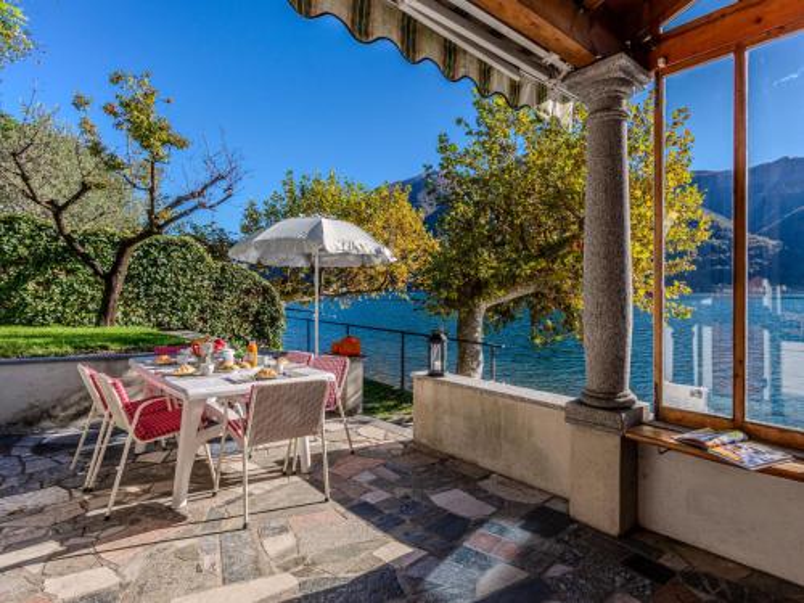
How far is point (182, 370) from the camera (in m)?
3.404
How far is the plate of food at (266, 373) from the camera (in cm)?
326.8
